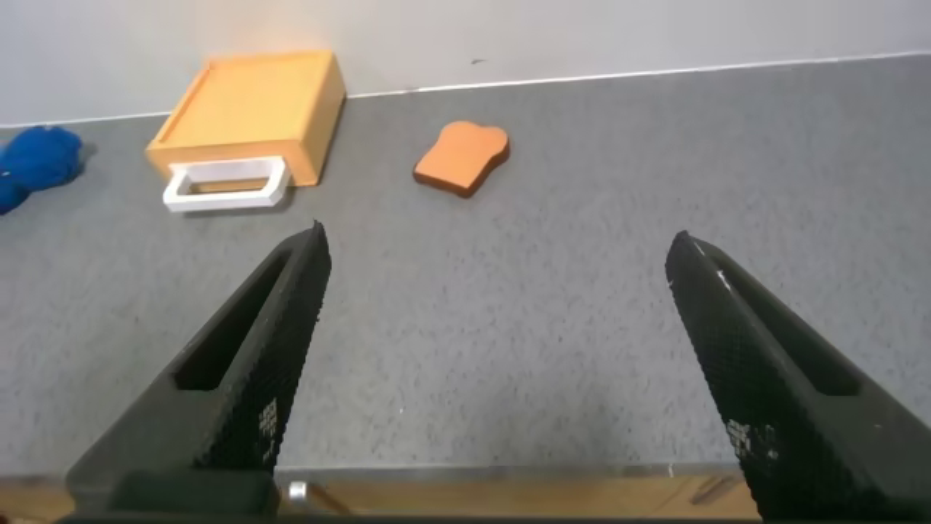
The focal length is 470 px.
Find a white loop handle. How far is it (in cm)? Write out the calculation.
Position in the image: (264, 166)
Opposite edges: (167, 189), (288, 179)
Size in pixels = √((288 − 167)² + (189 − 179)²) = 121 px
True size ≈ 15.0 cm
Distance from the camera = focal length × true size / size in pixels = 470 × 15.0 / 121 = 58.3 cm
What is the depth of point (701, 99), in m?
0.644
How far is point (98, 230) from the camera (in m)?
0.603
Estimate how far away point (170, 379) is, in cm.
7.6
